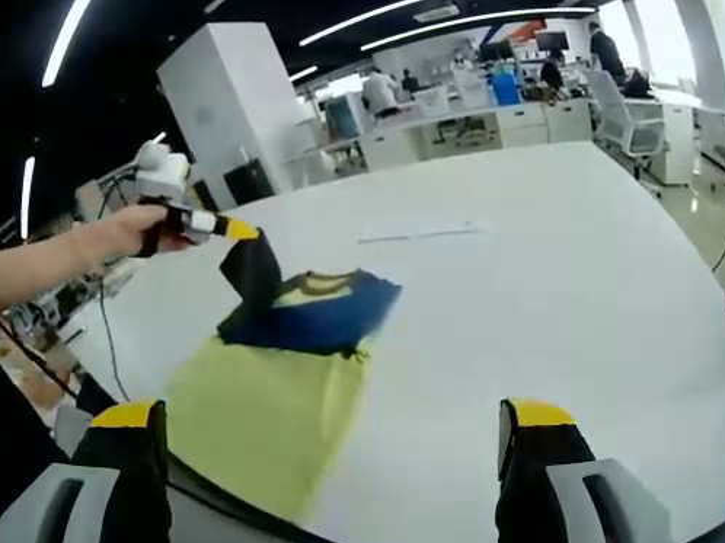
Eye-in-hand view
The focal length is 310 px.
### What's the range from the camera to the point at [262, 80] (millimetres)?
2790 mm

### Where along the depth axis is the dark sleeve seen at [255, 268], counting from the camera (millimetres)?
407 mm

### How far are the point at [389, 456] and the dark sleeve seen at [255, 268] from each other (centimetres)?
29.4 cm

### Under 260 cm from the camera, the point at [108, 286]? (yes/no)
yes

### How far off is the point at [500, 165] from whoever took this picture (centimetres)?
87.0 cm

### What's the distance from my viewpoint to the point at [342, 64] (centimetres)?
561.6 cm

